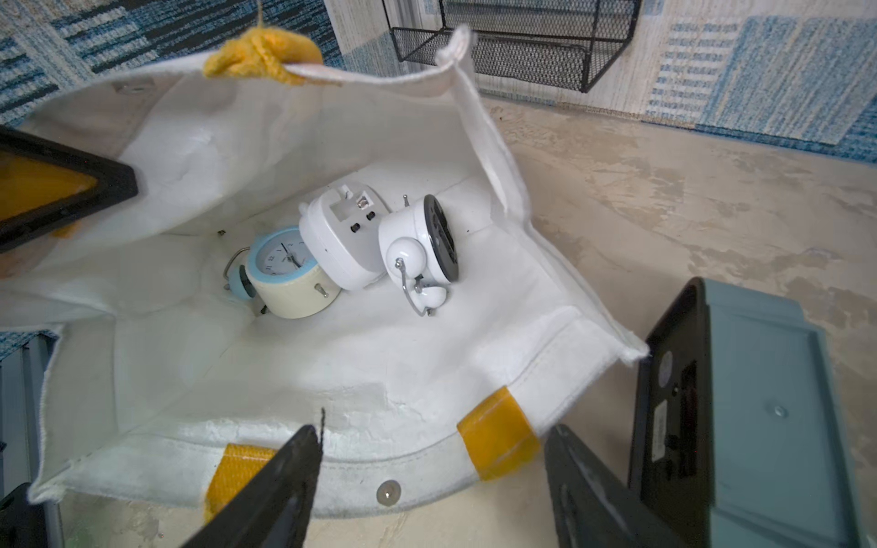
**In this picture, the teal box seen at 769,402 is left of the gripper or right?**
right

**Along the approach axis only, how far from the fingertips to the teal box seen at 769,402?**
about 3 centimetres

